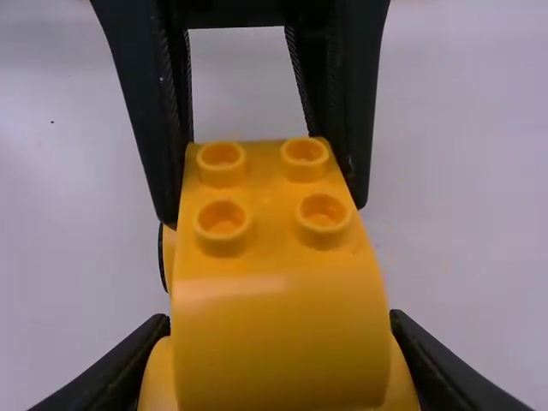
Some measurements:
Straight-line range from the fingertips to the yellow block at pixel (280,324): five centimetres.
